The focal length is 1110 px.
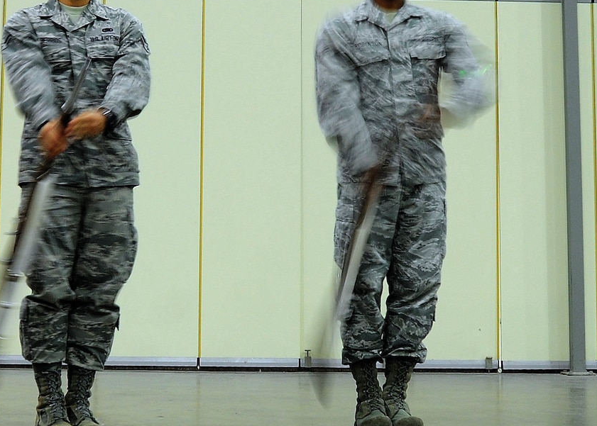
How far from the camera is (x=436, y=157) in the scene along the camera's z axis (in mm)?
4020

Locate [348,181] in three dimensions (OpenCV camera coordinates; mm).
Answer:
(178, -115, 3978)

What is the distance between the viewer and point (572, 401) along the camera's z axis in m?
5.32

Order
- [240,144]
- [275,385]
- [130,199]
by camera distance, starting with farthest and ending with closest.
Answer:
[240,144]
[275,385]
[130,199]

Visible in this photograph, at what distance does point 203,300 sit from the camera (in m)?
7.11

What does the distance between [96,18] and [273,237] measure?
3.43 meters

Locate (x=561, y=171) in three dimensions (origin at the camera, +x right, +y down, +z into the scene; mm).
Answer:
(1709, -275, 7327)

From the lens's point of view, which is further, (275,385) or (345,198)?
(275,385)

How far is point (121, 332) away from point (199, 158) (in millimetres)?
1222

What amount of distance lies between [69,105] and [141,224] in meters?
3.59

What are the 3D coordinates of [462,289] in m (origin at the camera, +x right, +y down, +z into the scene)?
(1.05, 0.49, 7.22)

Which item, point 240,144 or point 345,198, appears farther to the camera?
point 240,144

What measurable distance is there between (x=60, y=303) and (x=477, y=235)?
4054 millimetres

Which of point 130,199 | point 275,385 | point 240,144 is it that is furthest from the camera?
point 240,144

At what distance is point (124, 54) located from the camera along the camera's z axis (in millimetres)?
3819

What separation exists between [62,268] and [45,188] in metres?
0.28

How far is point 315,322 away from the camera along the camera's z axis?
711 centimetres

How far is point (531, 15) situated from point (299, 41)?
61.3 inches

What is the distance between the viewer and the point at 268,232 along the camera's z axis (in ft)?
23.4

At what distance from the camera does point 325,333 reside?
3.74 meters

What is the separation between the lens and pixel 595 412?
4.81 meters

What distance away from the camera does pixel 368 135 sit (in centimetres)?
393

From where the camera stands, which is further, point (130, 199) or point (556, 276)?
point (556, 276)
